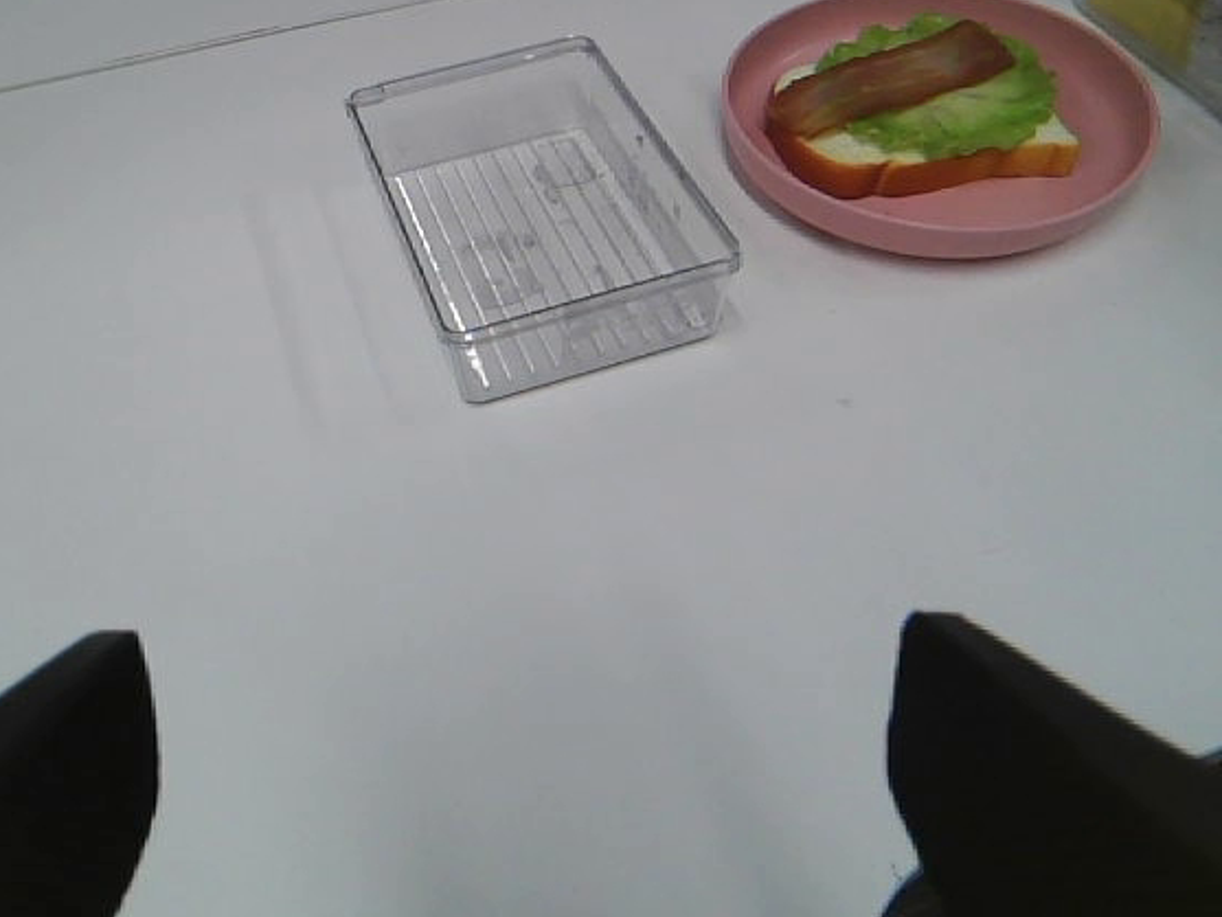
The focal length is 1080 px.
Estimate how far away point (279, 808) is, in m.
0.36
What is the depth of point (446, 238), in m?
0.55
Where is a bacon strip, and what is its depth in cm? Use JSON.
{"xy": [878, 82], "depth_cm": 55.2}
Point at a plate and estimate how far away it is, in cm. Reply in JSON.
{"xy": [994, 218], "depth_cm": 52.5}
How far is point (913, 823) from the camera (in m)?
0.12
